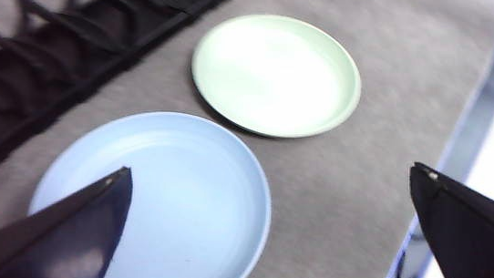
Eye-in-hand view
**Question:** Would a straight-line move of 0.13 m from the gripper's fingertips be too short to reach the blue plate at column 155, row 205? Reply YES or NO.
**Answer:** YES

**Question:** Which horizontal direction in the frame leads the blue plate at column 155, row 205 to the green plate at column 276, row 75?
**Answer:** right

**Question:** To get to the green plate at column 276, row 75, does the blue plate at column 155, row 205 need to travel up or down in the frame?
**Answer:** up

